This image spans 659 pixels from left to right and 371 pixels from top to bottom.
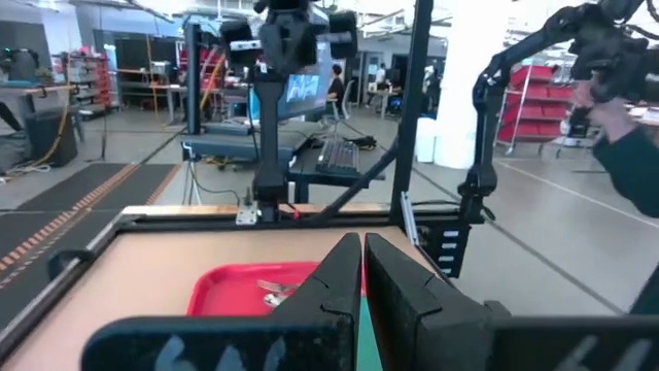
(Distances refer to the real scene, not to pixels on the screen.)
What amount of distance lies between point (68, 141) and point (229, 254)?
514.1cm

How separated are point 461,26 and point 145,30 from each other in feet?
15.054

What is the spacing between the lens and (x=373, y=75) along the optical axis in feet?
16.011

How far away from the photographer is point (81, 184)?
3.684m

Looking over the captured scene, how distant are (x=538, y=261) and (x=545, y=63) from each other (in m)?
3.115

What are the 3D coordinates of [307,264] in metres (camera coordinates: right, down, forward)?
(-0.053, 0.159, 0.704)

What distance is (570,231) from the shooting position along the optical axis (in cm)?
284.1

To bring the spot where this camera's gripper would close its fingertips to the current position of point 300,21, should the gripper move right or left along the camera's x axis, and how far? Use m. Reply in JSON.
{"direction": "left", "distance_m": 0.053}

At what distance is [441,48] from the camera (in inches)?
164.27

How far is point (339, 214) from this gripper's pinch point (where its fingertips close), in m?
0.877

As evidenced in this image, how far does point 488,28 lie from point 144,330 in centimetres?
444.0

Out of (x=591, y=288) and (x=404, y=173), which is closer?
(x=404, y=173)

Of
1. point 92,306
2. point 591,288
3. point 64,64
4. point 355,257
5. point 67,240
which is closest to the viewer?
point 355,257

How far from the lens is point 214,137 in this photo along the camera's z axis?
1330mm

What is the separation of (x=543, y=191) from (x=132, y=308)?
13.842 ft

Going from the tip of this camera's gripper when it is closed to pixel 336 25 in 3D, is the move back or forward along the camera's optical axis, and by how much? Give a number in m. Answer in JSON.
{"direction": "forward", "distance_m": 0.334}

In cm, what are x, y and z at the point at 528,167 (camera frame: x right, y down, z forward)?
(275.5, -29.7, 466.1)

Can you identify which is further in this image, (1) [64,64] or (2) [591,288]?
(1) [64,64]

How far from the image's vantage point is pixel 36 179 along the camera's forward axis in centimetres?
377.4

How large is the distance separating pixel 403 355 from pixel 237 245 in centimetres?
79.8

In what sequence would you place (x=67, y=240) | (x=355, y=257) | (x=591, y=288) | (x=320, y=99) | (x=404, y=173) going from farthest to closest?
(x=67, y=240) > (x=591, y=288) > (x=320, y=99) > (x=404, y=173) > (x=355, y=257)

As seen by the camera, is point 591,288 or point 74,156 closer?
point 591,288

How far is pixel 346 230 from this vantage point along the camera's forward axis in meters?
0.922

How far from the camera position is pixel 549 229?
2863mm

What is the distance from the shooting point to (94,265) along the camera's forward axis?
70.8 cm

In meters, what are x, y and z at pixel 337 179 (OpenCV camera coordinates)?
(0.015, -0.030, 1.157)

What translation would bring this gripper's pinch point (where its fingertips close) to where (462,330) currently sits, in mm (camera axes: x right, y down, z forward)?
(7, -1, -66)
